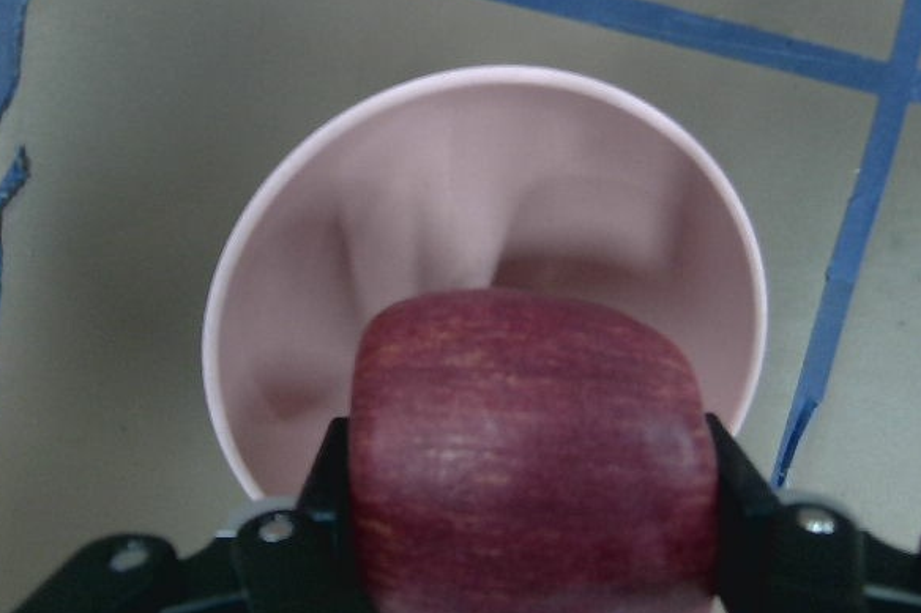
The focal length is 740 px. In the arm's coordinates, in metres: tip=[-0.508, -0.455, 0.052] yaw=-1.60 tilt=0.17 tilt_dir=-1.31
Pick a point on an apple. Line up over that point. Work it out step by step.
Apple: at (535, 454)
Where the gripper would land: (521, 458)
Error right in the picture ≈ -0.004 m
Error up in the picture ≈ 0.014 m
Picture right, in the arm's axes = (cos(yaw), sin(yaw)) = (cos(-1.60), sin(-1.60)) = (-0.029, -1.000)
Picture up, in the arm's axes = (-sin(yaw), cos(yaw)) = (1.000, -0.029)
Move = error right × picture right + error up × picture up = -0.004 × (-0.029, -1.000) + 0.014 × (1.000, -0.029) = (0.014, 0.004) m
Goal = tip + move = (-0.508, -0.455) + (0.014, 0.004) = (-0.494, -0.451) m
Distance to move = √(0.014² + 0.004²) = 0.015 m
Already lined up (within 0.02 m)? 0.015 < 0.02, so yes
